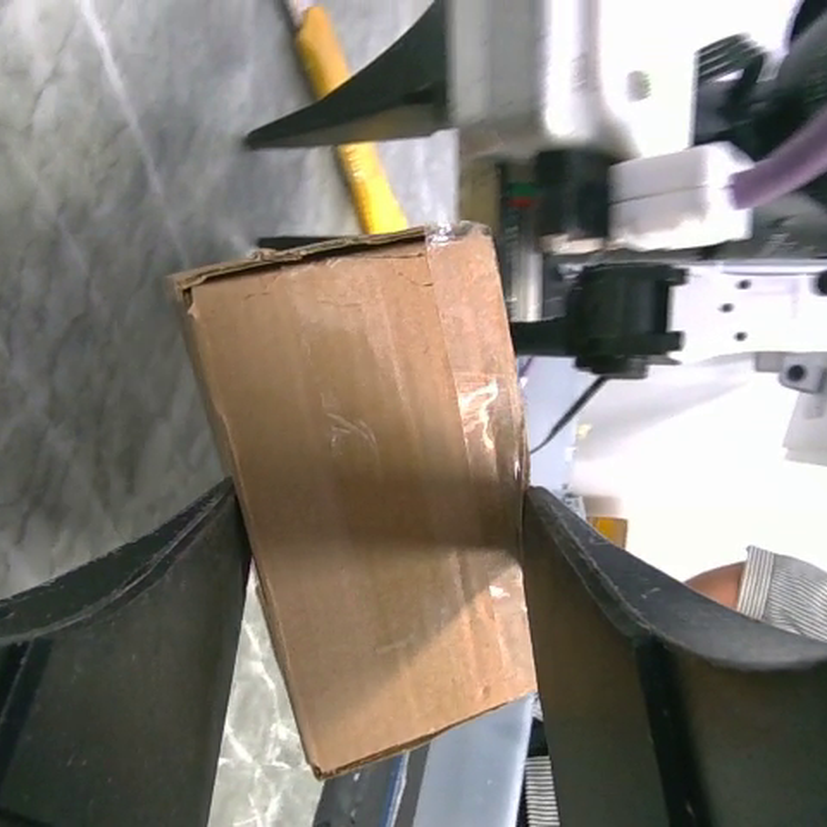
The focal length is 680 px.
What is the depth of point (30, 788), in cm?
6.6
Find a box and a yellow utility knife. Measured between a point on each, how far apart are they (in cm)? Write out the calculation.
Box: at (354, 357), depth ≈ 13.1 cm
Yellow utility knife: at (314, 35), depth ≈ 27.8 cm
Offset across the image ≈ 15.0 cm
Depth offset = 27.8 − 13.1 = 14.7 cm
Distance = √(offset across the image² + depth offset²) = √(15.0² + 14.7²) = 21.0 cm
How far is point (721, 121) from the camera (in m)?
0.194
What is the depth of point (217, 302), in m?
0.125
